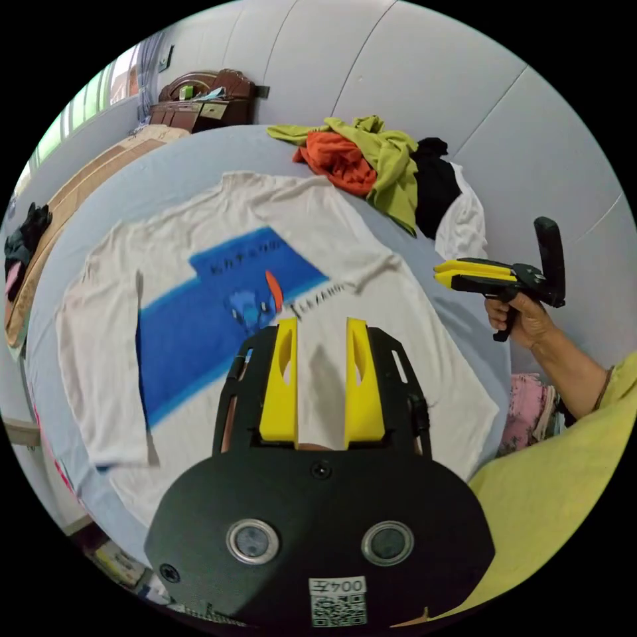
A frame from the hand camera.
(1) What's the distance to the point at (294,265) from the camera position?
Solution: 27.3cm
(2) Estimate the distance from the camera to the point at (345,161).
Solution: 35.7cm
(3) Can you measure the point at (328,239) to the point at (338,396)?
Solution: 25.2cm
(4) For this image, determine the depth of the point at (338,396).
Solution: 22.6cm
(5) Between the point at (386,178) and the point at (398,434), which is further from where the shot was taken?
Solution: the point at (386,178)
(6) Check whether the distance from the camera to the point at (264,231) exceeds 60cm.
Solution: no
